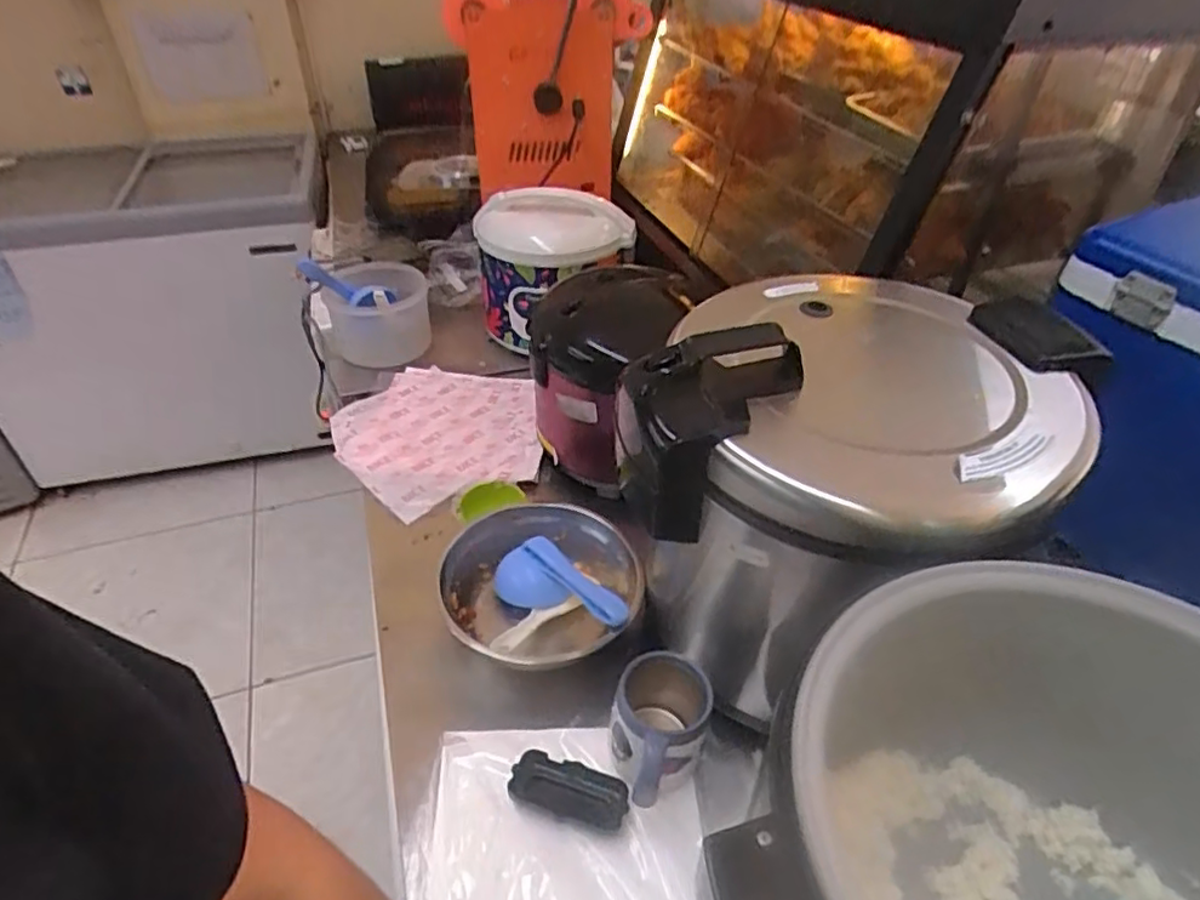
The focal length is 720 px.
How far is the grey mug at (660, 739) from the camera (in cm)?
68.6
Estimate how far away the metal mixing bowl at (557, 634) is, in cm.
85.0
